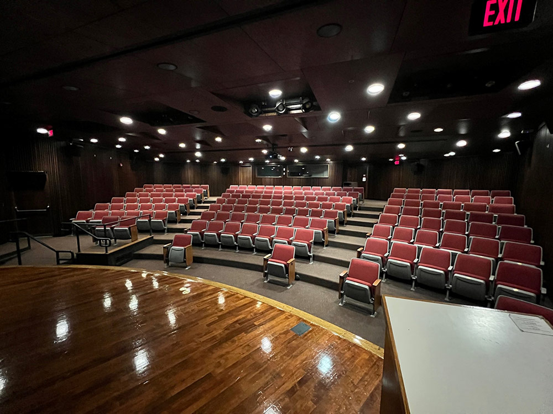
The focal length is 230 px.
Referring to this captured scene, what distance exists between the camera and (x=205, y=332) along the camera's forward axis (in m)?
2.54

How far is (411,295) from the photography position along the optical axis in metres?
3.46

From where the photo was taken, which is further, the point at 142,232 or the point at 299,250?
the point at 142,232

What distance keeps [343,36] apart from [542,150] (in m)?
5.46

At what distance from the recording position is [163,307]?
3.03m

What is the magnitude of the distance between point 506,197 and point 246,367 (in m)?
8.22

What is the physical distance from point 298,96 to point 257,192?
6.83 m

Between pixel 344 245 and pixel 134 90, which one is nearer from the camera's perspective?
pixel 134 90

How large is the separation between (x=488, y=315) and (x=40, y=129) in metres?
8.92

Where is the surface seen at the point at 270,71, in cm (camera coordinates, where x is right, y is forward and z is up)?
(-7, 273, 163)

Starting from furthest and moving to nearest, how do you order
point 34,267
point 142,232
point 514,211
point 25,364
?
point 142,232, point 514,211, point 34,267, point 25,364

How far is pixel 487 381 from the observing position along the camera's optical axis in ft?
2.70

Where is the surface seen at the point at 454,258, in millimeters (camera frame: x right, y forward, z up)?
(2983, 3793, -856)

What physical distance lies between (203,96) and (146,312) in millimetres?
3197

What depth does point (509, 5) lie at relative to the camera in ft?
5.02

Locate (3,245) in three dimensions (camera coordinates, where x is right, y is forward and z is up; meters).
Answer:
(-6.93, 5.76, -0.98)

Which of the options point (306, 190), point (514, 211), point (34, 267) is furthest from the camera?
point (306, 190)

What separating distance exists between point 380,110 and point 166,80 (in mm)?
3428

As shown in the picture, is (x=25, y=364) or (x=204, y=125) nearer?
(x=25, y=364)

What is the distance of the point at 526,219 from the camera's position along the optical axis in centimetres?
505

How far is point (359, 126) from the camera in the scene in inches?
201

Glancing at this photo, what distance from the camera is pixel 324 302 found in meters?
3.40

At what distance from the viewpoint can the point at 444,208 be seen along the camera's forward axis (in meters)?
6.00
